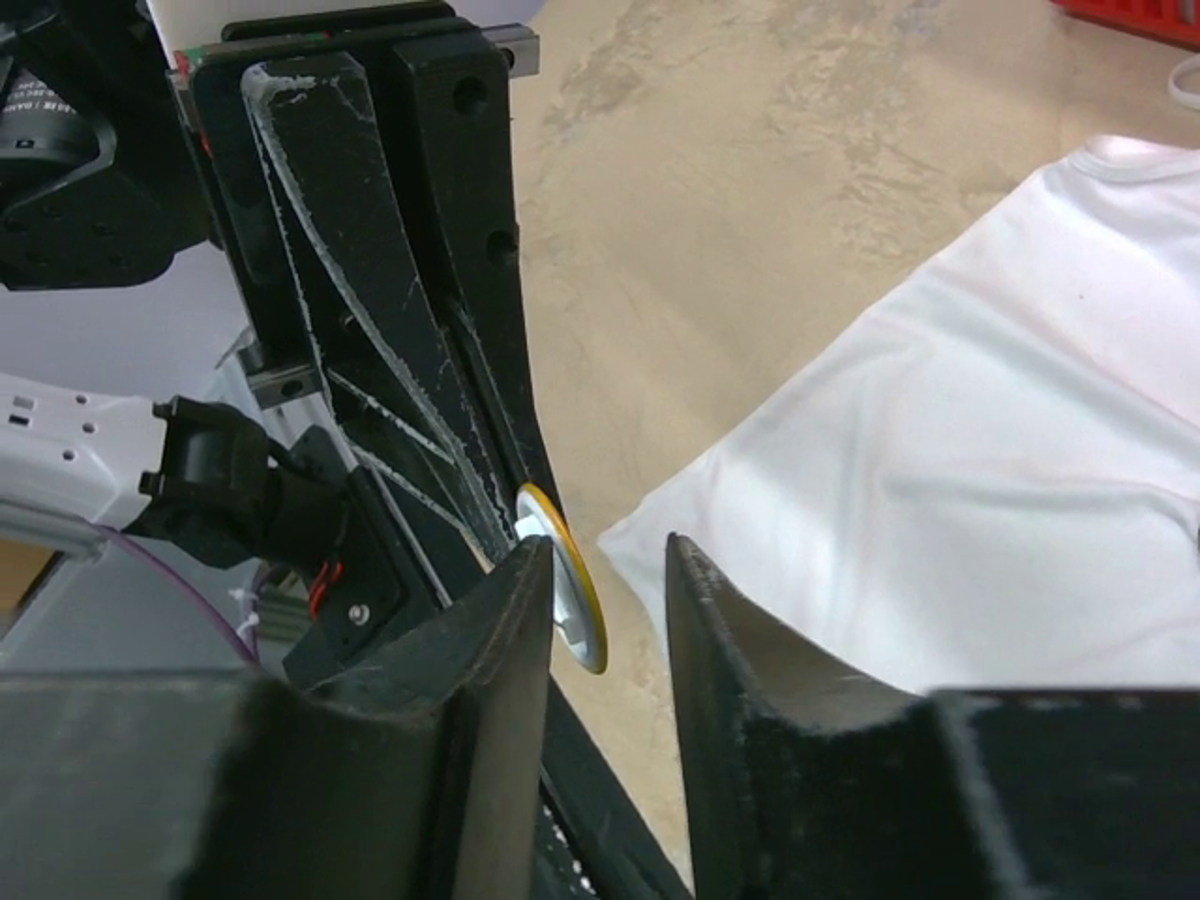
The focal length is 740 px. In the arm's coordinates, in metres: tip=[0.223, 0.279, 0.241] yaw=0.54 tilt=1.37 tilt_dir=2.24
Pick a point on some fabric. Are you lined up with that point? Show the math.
Fabric: at (960, 501)
Going straight down, the gripper lands at: (875, 695)
Gap right in the picture ≈ 0.050 m
Gap up in the picture ≈ 0.080 m
Picture right, in the arm's axes = (cos(yaw), sin(yaw)) = (cos(0.54), sin(0.54)) = (0.858, 0.514)
Picture up, in the arm's axes = (-sin(yaw), cos(yaw)) = (-0.514, 0.858)
Move = gap right × picture right + gap up × picture up = 0.050 × (0.858, 0.514) + 0.080 × (-0.514, 0.858) = (0.002, 0.094) m
Goal = tip + move = (0.223, 0.279) + (0.002, 0.094) = (0.225, 0.373) m
Distance to move = √(0.002² + 0.094²) = 0.094 m
Lined up (within 0.02 m)? 0.094 ≥ 0.02, so no
